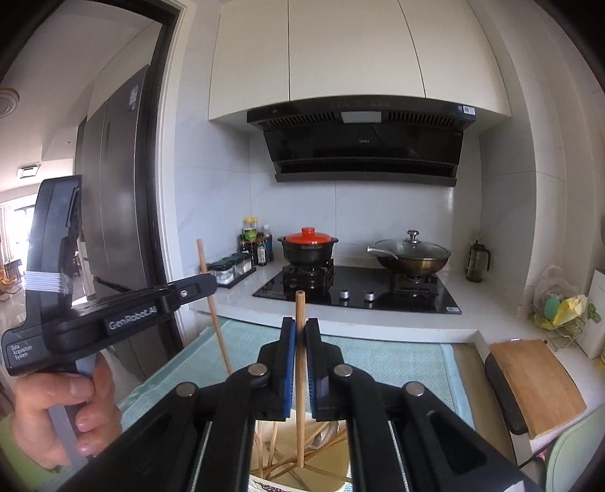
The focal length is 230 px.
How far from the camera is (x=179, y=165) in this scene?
0.732 m

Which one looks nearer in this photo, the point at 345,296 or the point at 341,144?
the point at 345,296

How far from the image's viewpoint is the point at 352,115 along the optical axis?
74.4cm

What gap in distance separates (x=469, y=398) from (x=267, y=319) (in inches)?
25.17

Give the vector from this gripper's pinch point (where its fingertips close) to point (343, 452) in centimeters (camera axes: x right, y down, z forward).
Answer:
(5.7, 21.4, 9.6)

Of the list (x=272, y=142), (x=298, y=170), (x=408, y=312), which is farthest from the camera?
(x=298, y=170)

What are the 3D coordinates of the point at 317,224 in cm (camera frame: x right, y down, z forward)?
(9.4, -19.6, 120.6)

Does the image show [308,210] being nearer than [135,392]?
No

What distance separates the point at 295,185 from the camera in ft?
3.889

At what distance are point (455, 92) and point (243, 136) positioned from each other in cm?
104.7

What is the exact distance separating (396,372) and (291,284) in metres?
0.543

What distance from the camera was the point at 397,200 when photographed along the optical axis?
3.439 ft

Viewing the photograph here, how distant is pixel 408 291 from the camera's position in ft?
2.636

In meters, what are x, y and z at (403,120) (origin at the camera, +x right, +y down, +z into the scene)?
(0.415, -0.562, 0.734)

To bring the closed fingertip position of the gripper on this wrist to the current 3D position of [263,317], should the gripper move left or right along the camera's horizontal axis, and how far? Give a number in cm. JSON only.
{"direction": "left", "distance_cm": 11.6}

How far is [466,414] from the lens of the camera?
12.74 inches

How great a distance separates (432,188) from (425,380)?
901 millimetres

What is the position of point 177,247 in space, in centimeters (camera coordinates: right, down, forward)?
(-44.8, -5.4, 77.1)

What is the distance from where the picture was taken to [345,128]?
2.770ft

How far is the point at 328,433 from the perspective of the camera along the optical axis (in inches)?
10.22

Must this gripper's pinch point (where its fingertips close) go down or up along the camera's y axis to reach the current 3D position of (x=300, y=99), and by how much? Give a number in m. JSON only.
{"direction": "up", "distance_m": 0.636}

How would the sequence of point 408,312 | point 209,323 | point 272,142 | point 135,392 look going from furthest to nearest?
point 272,142 > point 209,323 > point 408,312 > point 135,392

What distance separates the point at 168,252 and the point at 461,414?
98.3 cm

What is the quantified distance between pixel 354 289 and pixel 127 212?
1.000m

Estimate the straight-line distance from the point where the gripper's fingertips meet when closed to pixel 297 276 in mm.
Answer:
818

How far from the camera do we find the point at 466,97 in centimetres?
50.6

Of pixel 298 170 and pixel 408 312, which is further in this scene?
pixel 298 170
